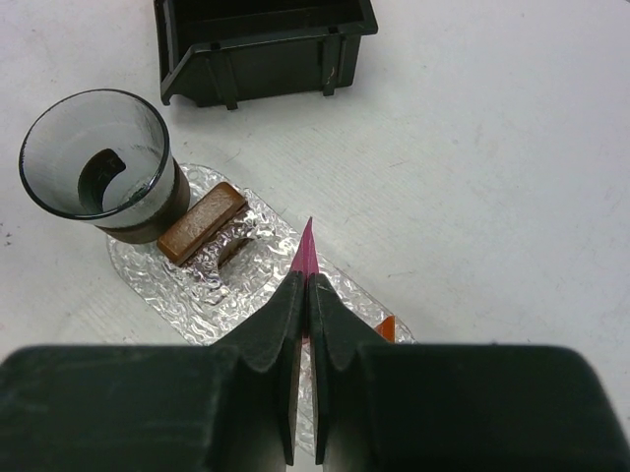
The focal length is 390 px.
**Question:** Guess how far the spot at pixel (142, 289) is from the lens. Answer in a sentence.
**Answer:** That's 0.303 metres.

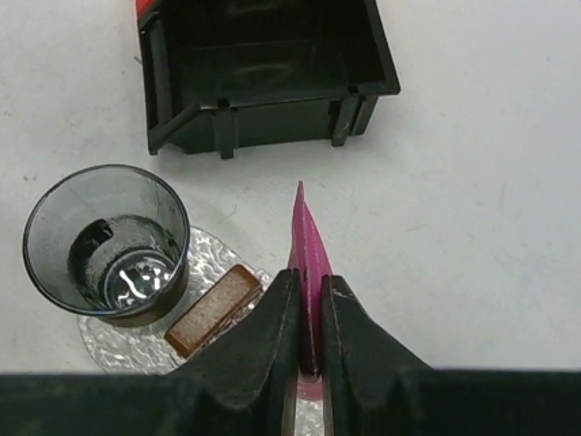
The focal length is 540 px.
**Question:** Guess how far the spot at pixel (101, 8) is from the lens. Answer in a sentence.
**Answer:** That's 0.470 metres.

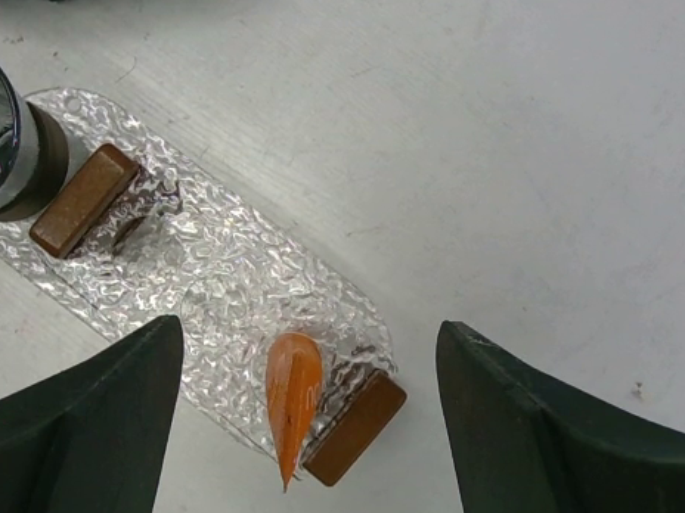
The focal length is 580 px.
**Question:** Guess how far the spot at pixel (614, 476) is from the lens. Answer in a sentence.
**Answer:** That's 0.063 metres.

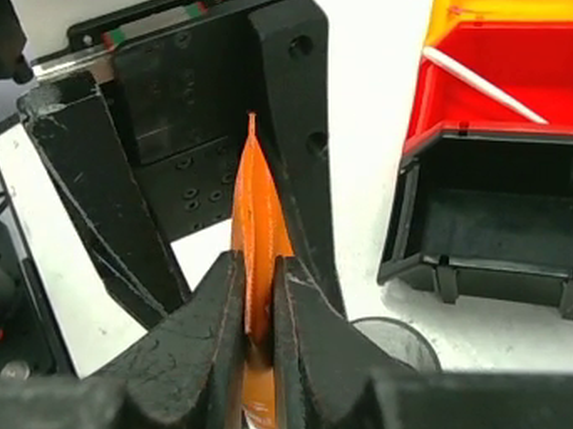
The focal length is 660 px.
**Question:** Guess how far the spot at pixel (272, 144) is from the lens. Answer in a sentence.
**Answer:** That's 0.201 metres.

